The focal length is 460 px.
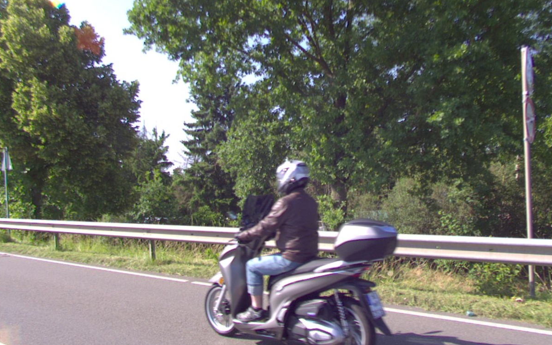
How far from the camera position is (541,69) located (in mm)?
9576

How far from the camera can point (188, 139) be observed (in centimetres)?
4407

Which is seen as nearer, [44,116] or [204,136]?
[44,116]

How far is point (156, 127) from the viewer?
151ft

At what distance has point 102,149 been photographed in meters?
19.4

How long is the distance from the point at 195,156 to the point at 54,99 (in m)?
24.3

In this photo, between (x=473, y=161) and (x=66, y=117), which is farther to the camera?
(x=66, y=117)

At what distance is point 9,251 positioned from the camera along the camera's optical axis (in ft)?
40.4

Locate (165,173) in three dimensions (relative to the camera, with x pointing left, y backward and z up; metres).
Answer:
(10.77, -44.93, -0.13)

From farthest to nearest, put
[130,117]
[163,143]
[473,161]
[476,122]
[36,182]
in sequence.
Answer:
[163,143]
[130,117]
[36,182]
[473,161]
[476,122]

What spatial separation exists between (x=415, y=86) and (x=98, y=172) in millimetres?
13895

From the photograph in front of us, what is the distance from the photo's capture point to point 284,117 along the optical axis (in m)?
12.2

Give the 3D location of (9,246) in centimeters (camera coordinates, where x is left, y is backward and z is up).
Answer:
(749, -1294, -203)

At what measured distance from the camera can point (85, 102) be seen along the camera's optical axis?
18241 mm

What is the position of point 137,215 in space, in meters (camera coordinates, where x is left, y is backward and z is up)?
(8.23, -27.33, -2.47)

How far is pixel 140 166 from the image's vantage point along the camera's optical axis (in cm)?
4899

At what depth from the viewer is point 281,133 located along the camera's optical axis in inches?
483

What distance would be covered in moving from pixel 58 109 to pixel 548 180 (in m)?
16.5

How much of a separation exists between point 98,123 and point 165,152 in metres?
26.8

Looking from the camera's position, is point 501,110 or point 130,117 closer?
point 501,110

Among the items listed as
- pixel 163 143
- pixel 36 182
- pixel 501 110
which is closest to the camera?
pixel 501 110

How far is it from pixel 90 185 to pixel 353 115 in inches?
491

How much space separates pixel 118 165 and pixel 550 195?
659 inches
